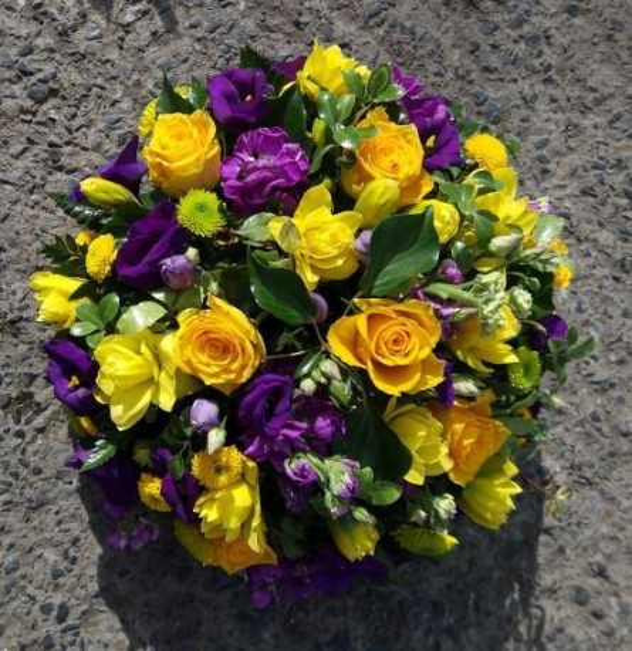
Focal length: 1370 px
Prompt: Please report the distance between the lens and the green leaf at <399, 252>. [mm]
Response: 852

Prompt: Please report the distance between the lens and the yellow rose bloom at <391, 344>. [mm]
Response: 822

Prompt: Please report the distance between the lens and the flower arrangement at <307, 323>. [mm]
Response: 856

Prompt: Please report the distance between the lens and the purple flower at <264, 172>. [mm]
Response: 862

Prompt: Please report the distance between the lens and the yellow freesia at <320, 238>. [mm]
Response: 841

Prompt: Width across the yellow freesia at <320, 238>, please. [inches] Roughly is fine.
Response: 2

